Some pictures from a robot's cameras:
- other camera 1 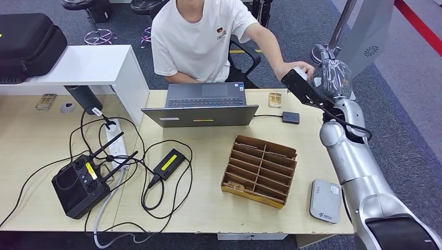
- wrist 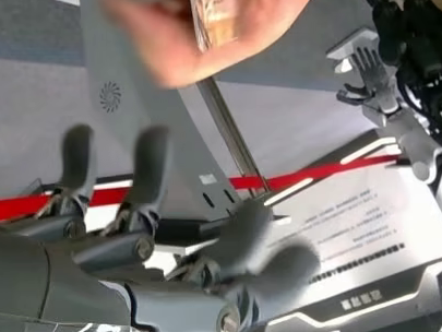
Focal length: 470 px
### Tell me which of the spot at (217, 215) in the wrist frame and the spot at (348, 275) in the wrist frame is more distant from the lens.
That's the spot at (348, 275) in the wrist frame.

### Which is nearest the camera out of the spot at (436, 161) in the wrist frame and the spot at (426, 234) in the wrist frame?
The spot at (436, 161) in the wrist frame is nearer.

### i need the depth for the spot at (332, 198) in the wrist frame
That's 808cm.

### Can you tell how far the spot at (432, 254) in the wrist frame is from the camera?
Roughly 744cm.

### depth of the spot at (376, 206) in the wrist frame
I'd estimate 774cm.

